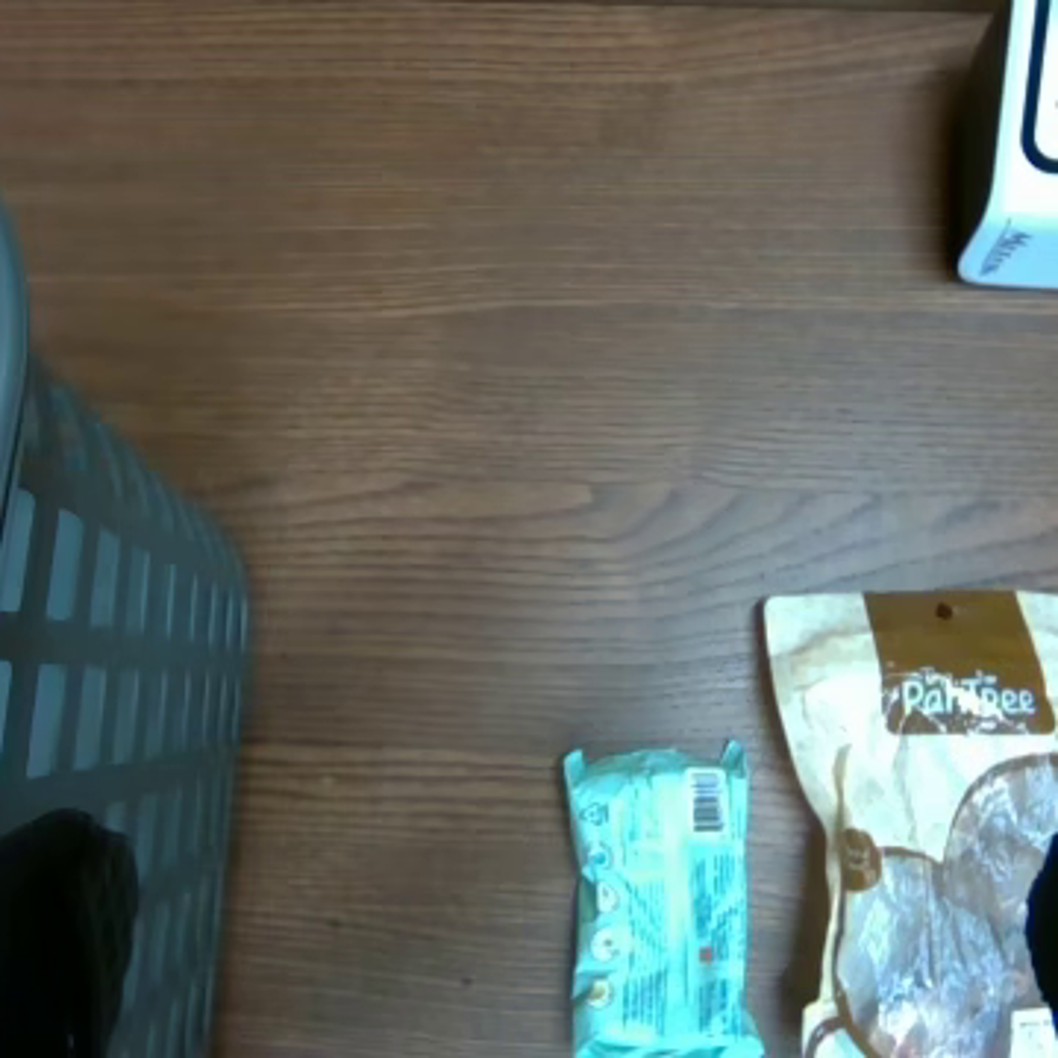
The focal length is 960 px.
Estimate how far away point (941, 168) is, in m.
0.468
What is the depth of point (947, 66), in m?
0.478
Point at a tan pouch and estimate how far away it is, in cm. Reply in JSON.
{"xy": [944, 689], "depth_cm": 39.1}
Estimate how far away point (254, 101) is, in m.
0.478
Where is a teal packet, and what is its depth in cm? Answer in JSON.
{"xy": [659, 803], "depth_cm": 39.6}
